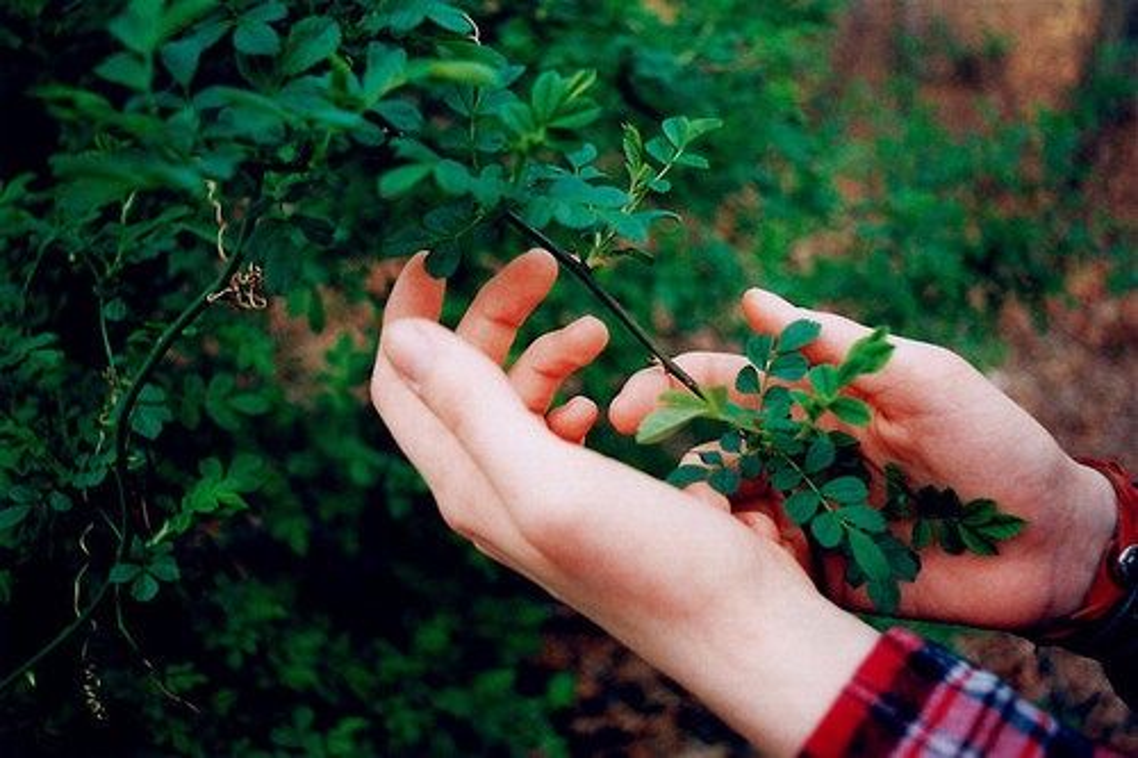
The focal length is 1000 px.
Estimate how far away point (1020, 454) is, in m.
0.42
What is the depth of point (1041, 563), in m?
0.44
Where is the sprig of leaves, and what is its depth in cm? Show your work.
Pixel: (820, 463)
Edge pixels: (665, 394), (993, 554)
Span in the image = sqrt((993 - 665)**2 + (554 - 394)**2) = 365 px
Physical span ~ 12.9 cm
Distance = focal length * physical span / span in the image = 1000 * 12.9 / 365 = 35.3 cm
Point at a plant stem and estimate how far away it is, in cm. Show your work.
Pixel: (606, 301)
Edge pixels: (506, 212), (702, 394)
Span in the image = sqrt((702 - 506)**2 + (394 - 212)**2) = 267 px
Physical span ~ 9.2 cm
Distance = focal length * physical span / span in the image = 1000 * 9.2 / 267 = 34.5 cm
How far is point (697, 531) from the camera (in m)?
0.35
